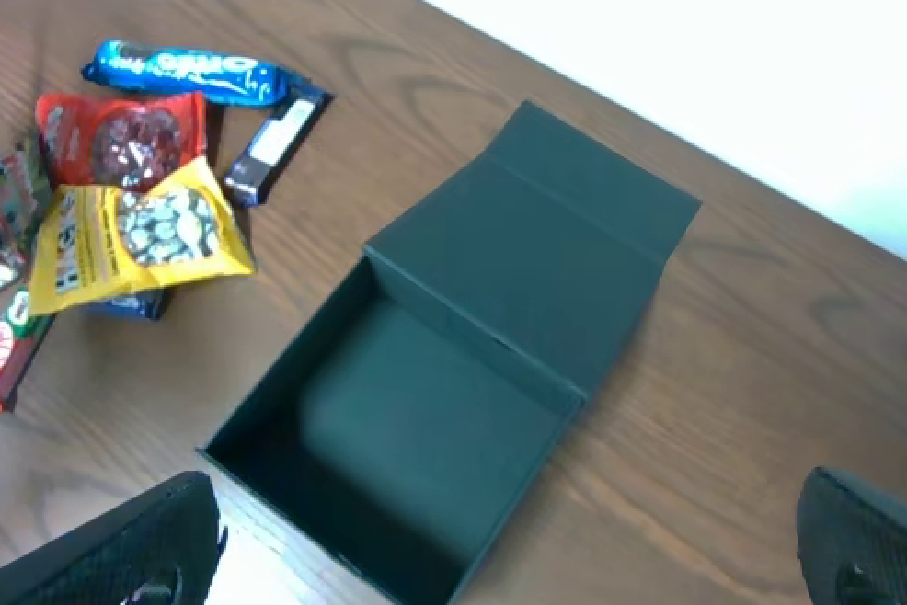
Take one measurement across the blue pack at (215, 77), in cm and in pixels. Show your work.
Physical size ~ 18.2 cm
Edge pixels: (92, 60), (289, 88)
Size in the image = sqrt((289 - 92)**2 + (88 - 60)**2) = 199 px
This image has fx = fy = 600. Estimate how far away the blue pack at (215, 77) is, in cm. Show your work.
Depth = focal length * physical size / size in the image = 600 * 18.2 / 199 = 54.9 cm
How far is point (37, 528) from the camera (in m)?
0.449
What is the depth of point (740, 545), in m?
0.466
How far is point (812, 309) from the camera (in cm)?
53.6
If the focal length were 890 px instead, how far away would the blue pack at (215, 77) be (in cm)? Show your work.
Depth = focal length * physical size / size in the image = 890 * 18.2 / 199 = 81.4 cm
